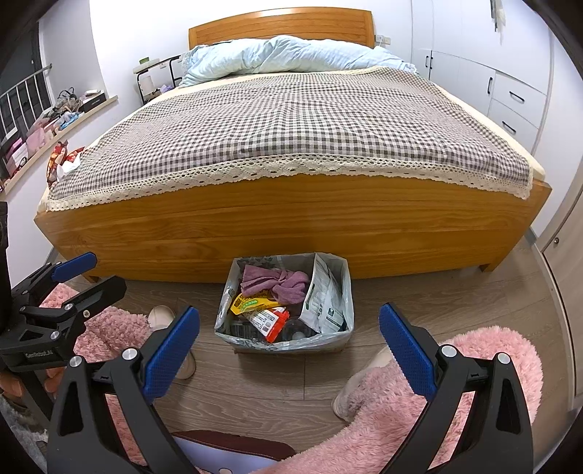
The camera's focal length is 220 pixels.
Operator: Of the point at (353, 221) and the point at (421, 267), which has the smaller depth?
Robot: In the depth comparison of the point at (353, 221) and the point at (421, 267), the closer one is the point at (353, 221).
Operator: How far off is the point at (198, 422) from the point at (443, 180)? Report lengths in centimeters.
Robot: Measured point to point, the point at (443, 180) and the point at (198, 422) are 77.9 centimetres apart.
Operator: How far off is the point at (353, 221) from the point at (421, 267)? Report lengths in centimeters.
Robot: distance from the point at (421, 267) to the point at (353, 221) is roughly 30.2 centimetres
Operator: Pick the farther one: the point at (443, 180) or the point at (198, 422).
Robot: Of the point at (443, 180) and the point at (198, 422), the more remote from the camera is the point at (198, 422).
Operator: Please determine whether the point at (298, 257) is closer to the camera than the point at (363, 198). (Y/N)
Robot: N.
